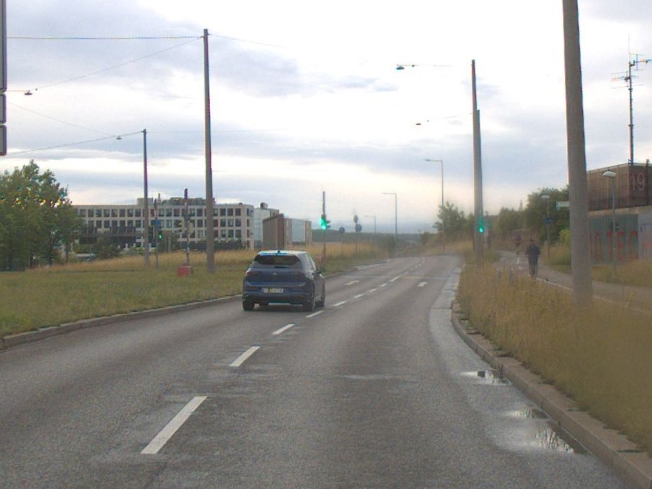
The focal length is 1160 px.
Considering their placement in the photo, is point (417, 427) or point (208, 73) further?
point (208, 73)

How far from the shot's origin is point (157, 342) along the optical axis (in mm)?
16805

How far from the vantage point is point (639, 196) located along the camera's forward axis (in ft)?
200

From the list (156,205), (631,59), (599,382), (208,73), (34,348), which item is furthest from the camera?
(156,205)

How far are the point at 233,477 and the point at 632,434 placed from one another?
2913 millimetres

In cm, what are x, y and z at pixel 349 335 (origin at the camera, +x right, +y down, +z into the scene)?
(38, 139, 1857)

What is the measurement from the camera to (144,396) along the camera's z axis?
10967mm

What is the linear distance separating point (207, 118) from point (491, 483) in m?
52.1

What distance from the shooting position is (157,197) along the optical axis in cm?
7781

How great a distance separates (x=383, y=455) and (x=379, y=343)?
8747 millimetres

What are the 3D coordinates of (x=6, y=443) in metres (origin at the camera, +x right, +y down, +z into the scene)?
(-2.32, 1.38, 8.45)

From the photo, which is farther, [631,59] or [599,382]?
[631,59]

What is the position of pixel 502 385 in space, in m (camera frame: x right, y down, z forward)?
(1.85, 1.41, 12.17)

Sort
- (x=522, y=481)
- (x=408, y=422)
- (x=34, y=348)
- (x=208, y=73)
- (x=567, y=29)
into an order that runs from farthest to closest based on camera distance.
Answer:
1. (x=208, y=73)
2. (x=567, y=29)
3. (x=34, y=348)
4. (x=408, y=422)
5. (x=522, y=481)

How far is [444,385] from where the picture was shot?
12070mm

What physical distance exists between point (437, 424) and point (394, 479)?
7.93 ft

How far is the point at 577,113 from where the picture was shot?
74.7 ft

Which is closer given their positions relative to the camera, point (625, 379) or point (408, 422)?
point (625, 379)

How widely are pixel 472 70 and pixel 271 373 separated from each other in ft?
188

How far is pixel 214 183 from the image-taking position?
5850 cm

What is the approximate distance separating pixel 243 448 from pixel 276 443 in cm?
33

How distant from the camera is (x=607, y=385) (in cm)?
951

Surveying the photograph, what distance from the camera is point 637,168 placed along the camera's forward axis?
2390 inches
